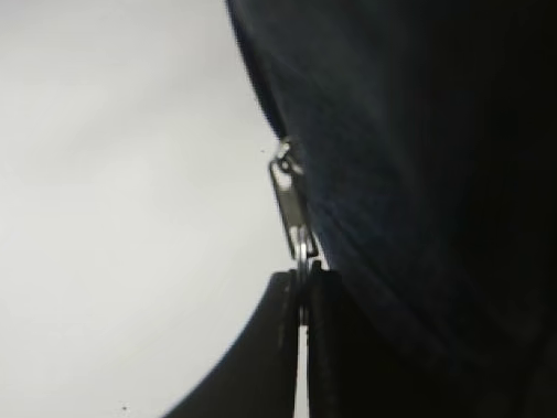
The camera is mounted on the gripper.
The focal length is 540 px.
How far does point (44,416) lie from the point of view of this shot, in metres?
around 0.194 meters

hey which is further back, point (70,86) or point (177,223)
point (70,86)

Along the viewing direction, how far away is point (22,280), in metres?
around 0.226 meters

